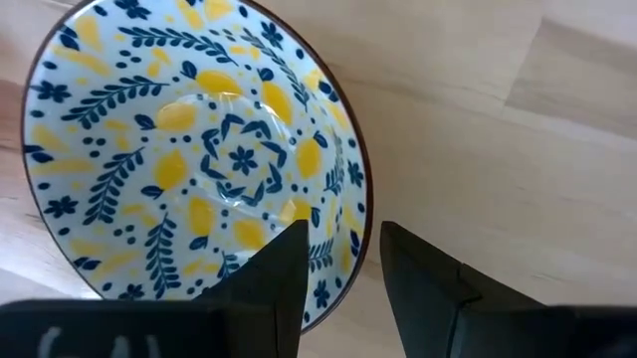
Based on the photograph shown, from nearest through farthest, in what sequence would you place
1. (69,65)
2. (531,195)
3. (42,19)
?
(69,65)
(531,195)
(42,19)

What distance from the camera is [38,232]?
21.7cm

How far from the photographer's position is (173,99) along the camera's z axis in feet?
0.463

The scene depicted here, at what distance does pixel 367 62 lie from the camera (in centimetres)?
13.9

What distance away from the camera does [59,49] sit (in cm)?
10.5

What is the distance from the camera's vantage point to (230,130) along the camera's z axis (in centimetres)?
14.8

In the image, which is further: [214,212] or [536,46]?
[214,212]

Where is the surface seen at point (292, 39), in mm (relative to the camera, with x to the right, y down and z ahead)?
(-8, -39, 89)

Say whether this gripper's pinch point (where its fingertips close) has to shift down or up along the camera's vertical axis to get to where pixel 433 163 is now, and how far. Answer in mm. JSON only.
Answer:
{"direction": "up", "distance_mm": 27}

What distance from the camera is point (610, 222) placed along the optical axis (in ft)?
0.444

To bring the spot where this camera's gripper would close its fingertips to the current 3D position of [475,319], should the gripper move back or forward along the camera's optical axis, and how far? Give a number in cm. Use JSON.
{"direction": "back", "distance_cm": 5.5}

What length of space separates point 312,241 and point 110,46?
102 millimetres

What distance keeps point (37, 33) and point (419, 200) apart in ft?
0.719

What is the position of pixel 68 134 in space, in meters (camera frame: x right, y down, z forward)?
(-0.096, -0.018, 0.121)

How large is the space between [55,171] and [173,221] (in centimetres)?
4.8

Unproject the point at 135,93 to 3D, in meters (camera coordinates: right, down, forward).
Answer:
(-0.076, -0.036, 0.131)

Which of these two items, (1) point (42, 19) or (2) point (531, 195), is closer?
(2) point (531, 195)

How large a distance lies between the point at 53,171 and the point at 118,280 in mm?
49

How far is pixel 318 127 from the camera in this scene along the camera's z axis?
128 mm

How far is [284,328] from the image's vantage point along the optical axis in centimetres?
6.4

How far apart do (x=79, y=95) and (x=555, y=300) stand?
0.221 m

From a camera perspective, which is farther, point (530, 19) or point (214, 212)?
point (214, 212)

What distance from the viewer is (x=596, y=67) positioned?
4.78 inches

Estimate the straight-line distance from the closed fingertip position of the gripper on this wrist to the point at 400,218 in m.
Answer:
0.054

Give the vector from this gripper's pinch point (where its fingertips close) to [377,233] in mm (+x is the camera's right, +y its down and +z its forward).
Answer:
(18, 6, 51)

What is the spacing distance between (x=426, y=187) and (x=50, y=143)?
6.01 inches

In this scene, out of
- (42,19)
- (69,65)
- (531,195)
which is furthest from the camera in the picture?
(42,19)
